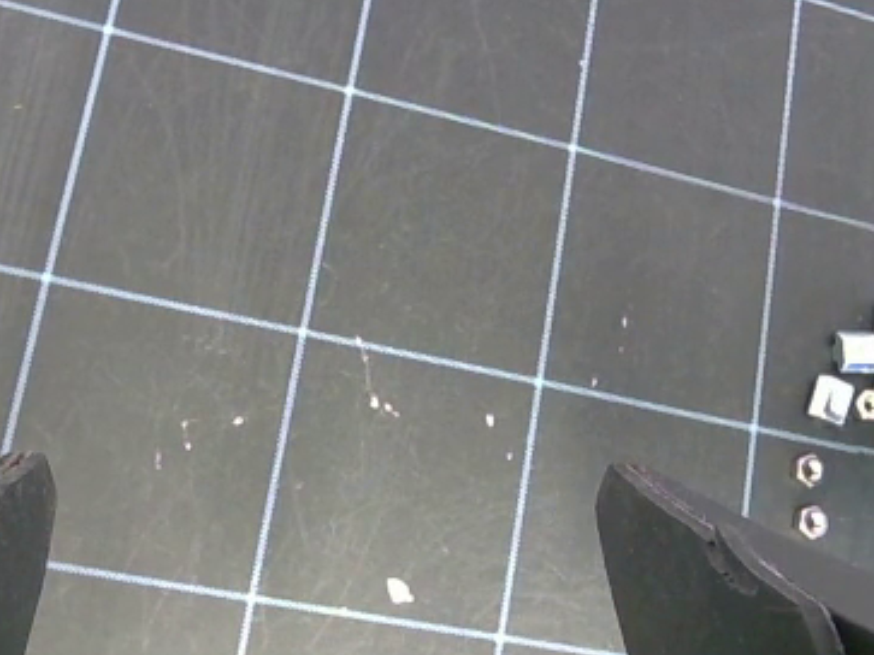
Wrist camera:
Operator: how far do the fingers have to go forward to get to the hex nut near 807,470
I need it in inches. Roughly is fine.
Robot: 6
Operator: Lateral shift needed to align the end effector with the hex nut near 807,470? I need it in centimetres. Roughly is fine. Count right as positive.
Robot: +21
